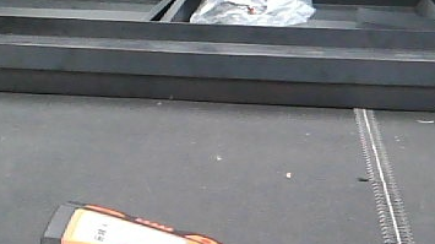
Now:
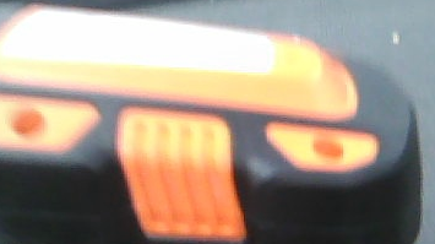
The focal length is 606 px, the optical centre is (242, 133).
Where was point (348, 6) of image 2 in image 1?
[262, 138]
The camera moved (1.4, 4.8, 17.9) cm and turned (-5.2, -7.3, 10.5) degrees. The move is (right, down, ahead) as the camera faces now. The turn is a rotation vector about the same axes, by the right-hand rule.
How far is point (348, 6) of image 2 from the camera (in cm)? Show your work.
Match in image 1: (262, 138)
Lens distortion: small
Corrected for the turn = (262, 138) rotated by (5.2, 7.3, -10.5) degrees = (335, 72)
Parallax in y = 72 - 6 = 66 px
Pixels from centre = 72 - 133 = -61 px
Depth = (focal length * move down - pixels from centre * move ahead) / parallax = (606 * 4.8 - (-61) * 17.9) / 66 = (2908.8 - (-1091.9)) / 66 = 4000.7 / 66 = 60.6 cm
